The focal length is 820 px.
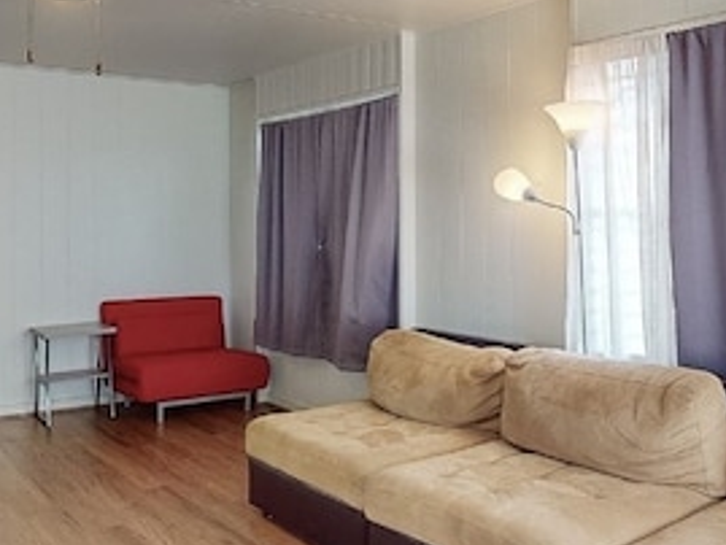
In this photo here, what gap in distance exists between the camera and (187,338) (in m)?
5.94

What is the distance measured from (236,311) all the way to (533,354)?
3.54 m

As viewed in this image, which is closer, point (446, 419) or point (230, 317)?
point (446, 419)

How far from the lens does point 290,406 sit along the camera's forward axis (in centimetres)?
580

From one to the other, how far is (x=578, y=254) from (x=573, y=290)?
15 centimetres

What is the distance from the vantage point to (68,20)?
4.22 metres

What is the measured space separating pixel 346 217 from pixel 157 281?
6.48ft

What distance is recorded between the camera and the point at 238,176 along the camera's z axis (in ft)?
20.9

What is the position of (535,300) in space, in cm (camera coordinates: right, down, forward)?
(80, 12, 379)

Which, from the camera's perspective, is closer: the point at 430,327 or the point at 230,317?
the point at 430,327

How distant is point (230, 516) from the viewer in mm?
3748

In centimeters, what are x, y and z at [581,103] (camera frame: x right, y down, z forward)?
(87, -67, 321)

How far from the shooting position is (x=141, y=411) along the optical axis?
577 centimetres

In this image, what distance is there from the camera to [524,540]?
93.6 inches

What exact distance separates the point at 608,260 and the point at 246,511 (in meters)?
1.95

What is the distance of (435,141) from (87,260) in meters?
2.88

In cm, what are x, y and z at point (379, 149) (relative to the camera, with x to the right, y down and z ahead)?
(10, -71, 465)

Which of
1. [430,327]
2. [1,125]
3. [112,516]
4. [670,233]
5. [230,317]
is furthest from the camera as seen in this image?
[230,317]

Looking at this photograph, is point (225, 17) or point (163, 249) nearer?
point (225, 17)

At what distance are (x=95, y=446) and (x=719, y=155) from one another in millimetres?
3772

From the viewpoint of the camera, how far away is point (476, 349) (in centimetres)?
373

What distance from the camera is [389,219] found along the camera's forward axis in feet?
15.0

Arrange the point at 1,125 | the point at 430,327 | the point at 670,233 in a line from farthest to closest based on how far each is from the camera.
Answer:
the point at 1,125 → the point at 430,327 → the point at 670,233
